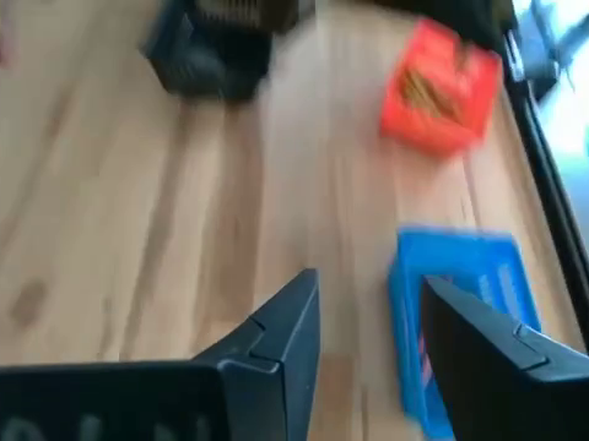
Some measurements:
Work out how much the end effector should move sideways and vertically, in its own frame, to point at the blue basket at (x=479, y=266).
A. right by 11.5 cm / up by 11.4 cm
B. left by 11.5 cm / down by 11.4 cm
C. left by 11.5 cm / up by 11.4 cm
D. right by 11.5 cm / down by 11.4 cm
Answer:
D
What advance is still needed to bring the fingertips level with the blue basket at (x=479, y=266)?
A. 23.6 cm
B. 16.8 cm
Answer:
A
